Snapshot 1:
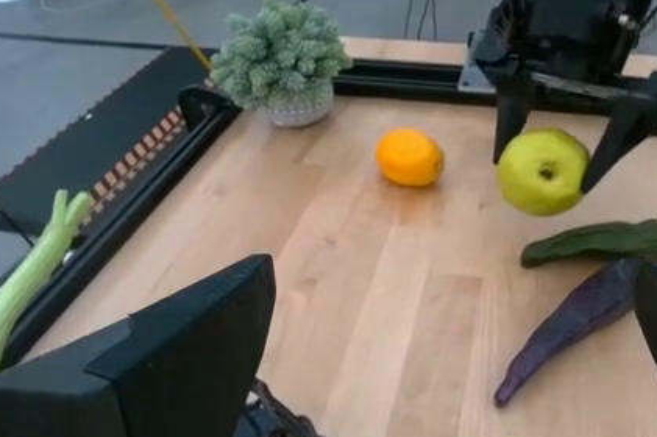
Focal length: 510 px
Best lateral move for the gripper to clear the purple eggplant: left.
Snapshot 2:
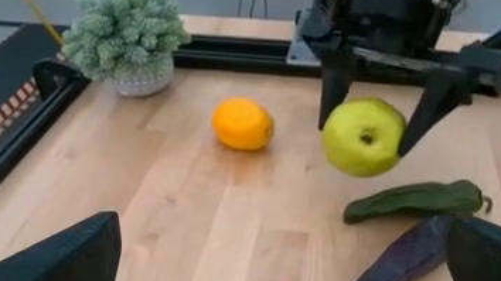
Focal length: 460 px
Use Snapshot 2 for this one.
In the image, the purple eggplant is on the right.
